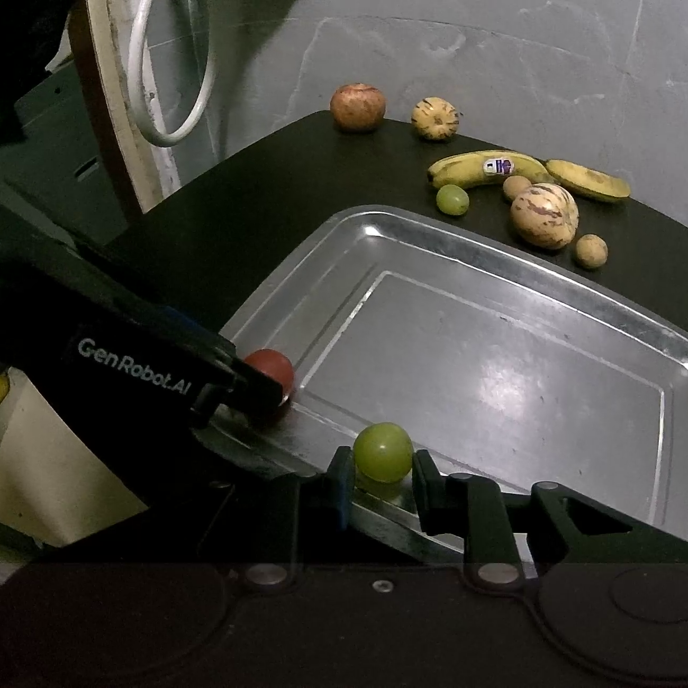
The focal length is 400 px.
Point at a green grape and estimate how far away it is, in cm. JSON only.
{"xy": [453, 201], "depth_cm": 29.7}
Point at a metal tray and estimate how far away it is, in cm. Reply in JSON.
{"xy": [521, 371], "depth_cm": 22.9}
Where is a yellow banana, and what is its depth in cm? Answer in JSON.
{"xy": [477, 168], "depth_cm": 31.8}
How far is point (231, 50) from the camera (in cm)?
42.9
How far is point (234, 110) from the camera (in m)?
0.523
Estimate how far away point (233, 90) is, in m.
0.490
